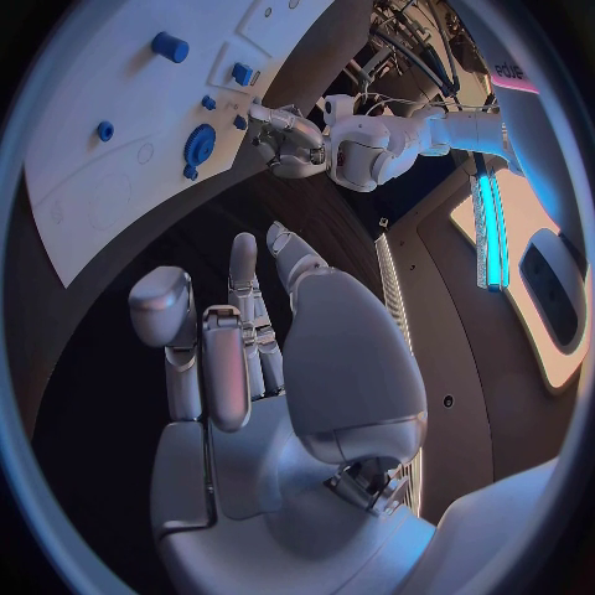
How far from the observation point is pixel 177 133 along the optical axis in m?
0.149

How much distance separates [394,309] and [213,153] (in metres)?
2.015

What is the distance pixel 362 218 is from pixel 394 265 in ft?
3.121

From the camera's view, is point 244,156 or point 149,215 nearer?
point 149,215

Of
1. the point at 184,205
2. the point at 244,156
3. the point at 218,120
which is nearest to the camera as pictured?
the point at 218,120

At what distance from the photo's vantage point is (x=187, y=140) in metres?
0.173

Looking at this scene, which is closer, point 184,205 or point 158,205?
point 158,205

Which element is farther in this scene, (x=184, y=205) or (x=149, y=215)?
(x=184, y=205)

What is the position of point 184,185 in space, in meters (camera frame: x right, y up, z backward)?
(-0.195, 0.161, -0.238)

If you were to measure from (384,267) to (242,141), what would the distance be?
2431 millimetres

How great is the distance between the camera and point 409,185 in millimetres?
2324

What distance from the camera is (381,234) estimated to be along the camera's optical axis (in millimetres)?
2724

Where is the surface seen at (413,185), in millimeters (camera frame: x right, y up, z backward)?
(2178, 1622, -2304)

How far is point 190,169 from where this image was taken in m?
0.213

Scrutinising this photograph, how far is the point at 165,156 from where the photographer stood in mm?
157

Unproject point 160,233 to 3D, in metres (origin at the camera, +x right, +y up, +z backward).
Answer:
(-0.265, 0.102, -0.264)

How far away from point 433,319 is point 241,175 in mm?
1777

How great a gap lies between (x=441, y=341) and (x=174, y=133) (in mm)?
1799

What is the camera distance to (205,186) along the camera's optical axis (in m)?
0.322

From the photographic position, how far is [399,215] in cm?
255.3

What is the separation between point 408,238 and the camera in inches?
85.36

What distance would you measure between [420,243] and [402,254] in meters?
0.309

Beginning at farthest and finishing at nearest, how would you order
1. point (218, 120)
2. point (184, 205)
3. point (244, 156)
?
point (244, 156) → point (184, 205) → point (218, 120)
